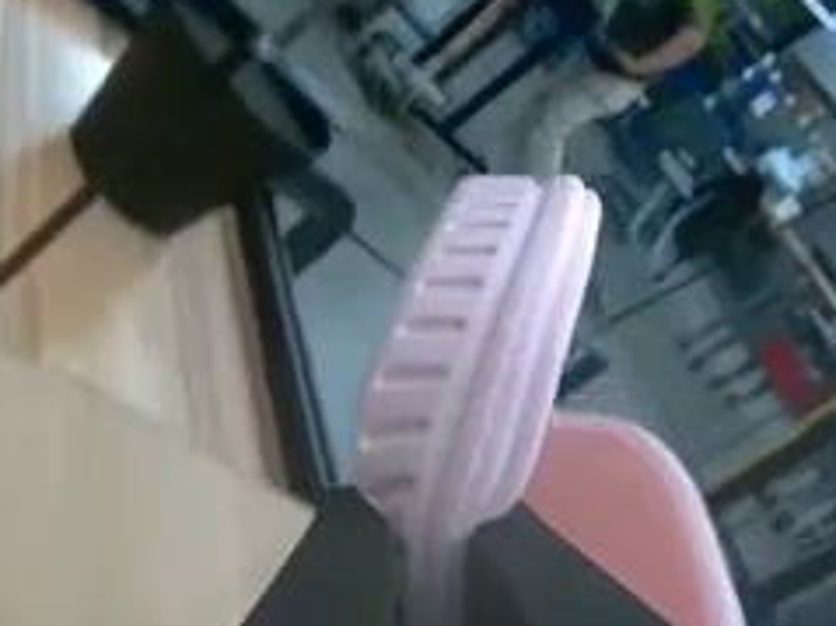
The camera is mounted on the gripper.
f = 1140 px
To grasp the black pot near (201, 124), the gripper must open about 11.4 centimetres.
